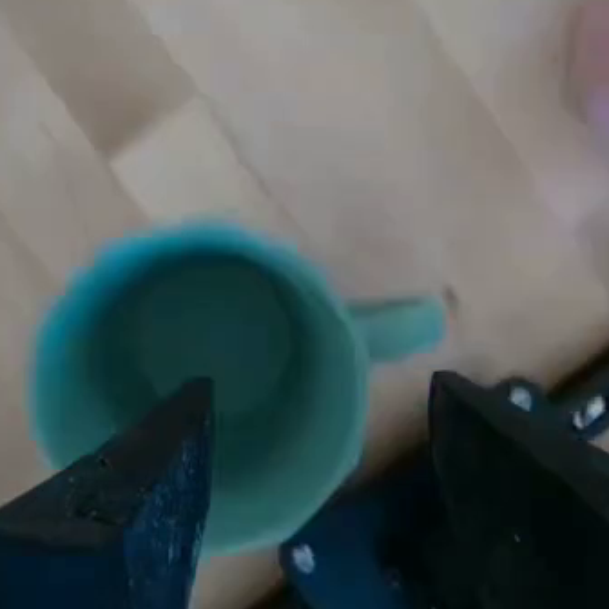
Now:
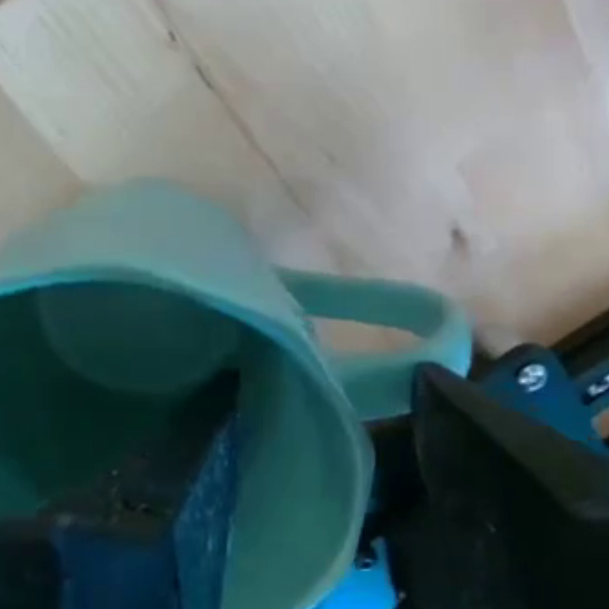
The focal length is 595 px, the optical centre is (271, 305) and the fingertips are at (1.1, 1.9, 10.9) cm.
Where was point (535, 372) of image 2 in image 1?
[521, 394]
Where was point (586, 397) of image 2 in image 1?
[574, 428]
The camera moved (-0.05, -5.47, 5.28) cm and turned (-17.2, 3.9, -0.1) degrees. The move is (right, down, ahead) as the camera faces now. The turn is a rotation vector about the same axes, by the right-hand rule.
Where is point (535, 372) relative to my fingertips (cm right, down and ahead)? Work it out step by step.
In image 1: (521, 394)
Lens distortion: small
Without the rotation = (521, 394) rotated by (17.2, -3.9, 0.1) degrees = (474, 214)
Parallax in y = 214 - 372 = -158 px
Pixels from centre = 214 - 305 = -91 px
Depth = (focal length * move down - pixels from centre * move ahead) / parallax = (595 * (-5.47) - (-91) * 5.28) / (-158) = (-3254.65 - (-480.48)) / (-158) = -2774.17 / (-158) = 17.6 cm
Right of the camera = (x - centre x) * depth / focal length = (535 - 271) * 17.6 / 595 = 7.8 cm
Down from the camera = (y - centre y) * depth / focal length = (372 - 305) * 17.6 / 595 = 2.0 cm
Offset = (right, down, depth) - fingertips = (7.8, 2.0, 17.6) - (1.1, 1.9, 10.9) = (6.7, 0.1, 6.7) cm
Between the fingers? no
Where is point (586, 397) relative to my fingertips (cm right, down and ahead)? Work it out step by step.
In image 1: (574, 428)
Lens distortion: small
Without the rotation = (574, 428) rotated by (17.2, -3.9, 0.1) degrees = (520, 247)
Parallax in y = 247 - 397 = -150 px
Pixels from centre = 247 - 305 = -58 px
Depth = (focal length * move down - pixels from centre * move ahead) / parallax = (595 * (-5.47) - (-58) * 5.28) / (-150) = (-3254.65 - (-306.24)) / (-150) = -2948.41 / (-150) = 19.7 cm
Right of the camera = (x - centre x) * depth / focal length = (586 - 271) * 19.7 / 595 = 10.4 cm
Down from the camera = (y - centre y) * depth / focal length = (397 - 305) * 19.7 / 595 = 3.0 cm
Offset = (right, down, depth) - fingertips = (10.4, 3.0, 19.7) - (1.1, 1.9, 10.9) = (9.3, 1.1, 8.8) cm
Between the fingers? no
